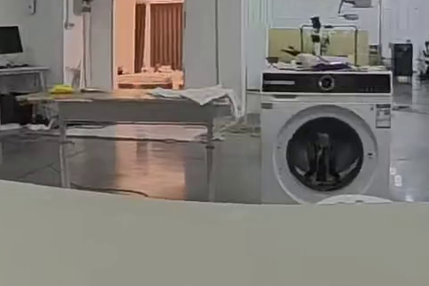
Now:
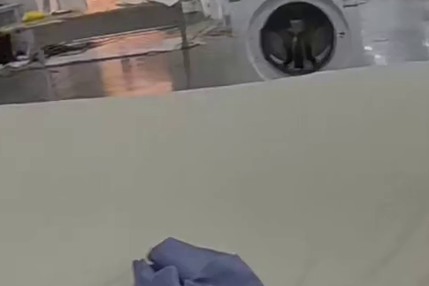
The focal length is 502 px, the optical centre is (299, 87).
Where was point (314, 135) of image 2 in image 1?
[353, 280]
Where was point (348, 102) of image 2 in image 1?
[387, 243]
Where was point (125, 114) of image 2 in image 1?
[150, 221]
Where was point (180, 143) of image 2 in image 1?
[210, 269]
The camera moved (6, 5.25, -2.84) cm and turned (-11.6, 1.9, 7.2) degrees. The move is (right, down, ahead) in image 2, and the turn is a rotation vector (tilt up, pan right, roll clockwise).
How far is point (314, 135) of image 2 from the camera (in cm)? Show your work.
Match in image 1: (353, 280)
Lens distortion: too large to triangulate
Depth ≈ 80.4 cm
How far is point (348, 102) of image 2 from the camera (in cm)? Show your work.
Match in image 1: (387, 243)
Lens distortion: too large to triangulate
Depth ≈ 94.8 cm
